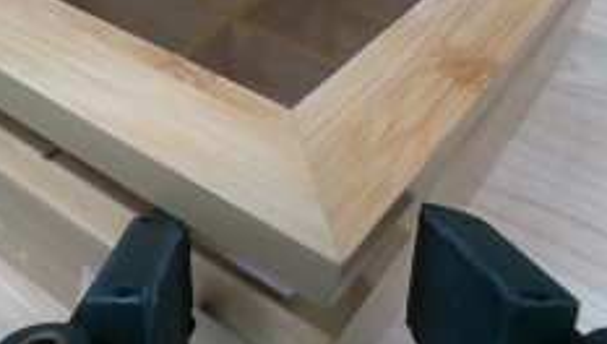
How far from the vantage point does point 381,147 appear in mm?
92

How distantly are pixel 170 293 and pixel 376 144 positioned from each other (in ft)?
0.130

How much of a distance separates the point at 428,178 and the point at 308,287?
0.101 ft

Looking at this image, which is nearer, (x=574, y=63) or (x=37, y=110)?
(x=37, y=110)

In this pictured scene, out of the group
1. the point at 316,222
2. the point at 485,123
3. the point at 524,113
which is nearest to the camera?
the point at 316,222

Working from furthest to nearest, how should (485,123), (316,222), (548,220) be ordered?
1. (548,220)
2. (485,123)
3. (316,222)

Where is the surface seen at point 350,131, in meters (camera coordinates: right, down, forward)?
(0.007, -0.006, 0.094)

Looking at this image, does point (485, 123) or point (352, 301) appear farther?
point (485, 123)

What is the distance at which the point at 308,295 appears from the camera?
0.277ft

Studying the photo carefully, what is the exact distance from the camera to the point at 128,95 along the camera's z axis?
0.094 m

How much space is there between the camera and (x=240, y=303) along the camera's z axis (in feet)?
0.303

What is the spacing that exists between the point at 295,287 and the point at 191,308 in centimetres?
2.0

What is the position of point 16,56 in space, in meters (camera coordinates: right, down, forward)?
(-0.052, -0.021, 0.100)

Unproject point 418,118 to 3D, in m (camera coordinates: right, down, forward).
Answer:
(0.019, -0.009, 0.098)

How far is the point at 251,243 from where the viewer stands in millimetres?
85

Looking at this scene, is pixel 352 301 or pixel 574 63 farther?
pixel 574 63

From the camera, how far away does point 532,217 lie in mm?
225

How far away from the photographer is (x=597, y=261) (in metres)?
0.213

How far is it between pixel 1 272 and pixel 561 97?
0.815ft

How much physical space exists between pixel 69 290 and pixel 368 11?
0.151 metres

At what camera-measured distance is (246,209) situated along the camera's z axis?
8.0 centimetres

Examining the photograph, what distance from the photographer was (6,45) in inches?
4.03

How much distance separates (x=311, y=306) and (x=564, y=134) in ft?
0.661
